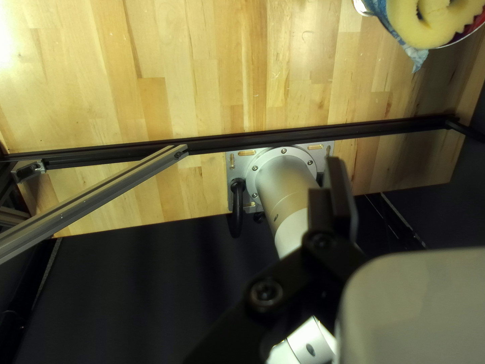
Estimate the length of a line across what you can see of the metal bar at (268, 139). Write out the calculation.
Actual size ≈ 64.4 cm
Opposite edges: (42, 160), (446, 123)
Size in the image = √((446 - 42)² + (160 - 123)²) = 406 px
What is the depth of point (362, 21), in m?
0.52
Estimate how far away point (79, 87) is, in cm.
46.3
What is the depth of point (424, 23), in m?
0.32
